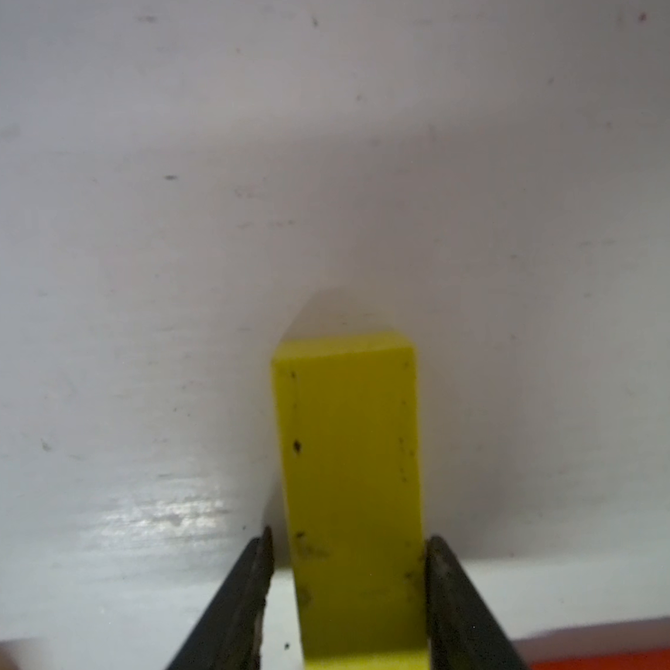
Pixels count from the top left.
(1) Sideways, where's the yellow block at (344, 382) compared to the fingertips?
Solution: Approximately 0.1 centimetres right.
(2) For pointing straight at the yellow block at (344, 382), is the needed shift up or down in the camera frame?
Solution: It has to go up to point at the yellow block at (344, 382).
